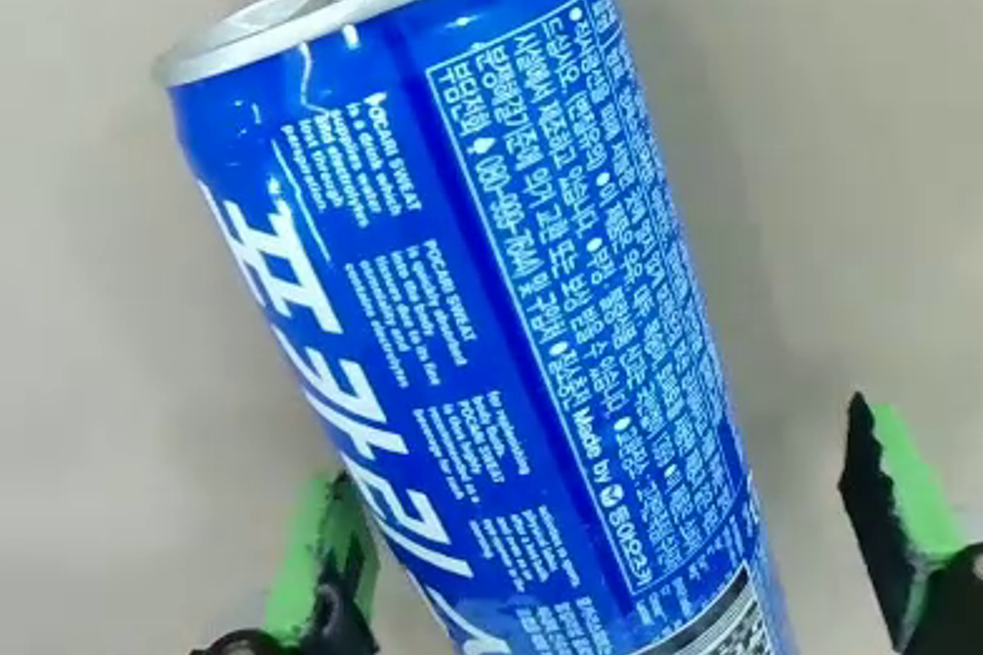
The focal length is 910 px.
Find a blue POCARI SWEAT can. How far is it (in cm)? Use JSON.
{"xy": [415, 134], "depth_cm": 8.2}
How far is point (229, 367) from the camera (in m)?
0.144
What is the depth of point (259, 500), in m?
0.155
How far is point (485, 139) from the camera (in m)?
0.084
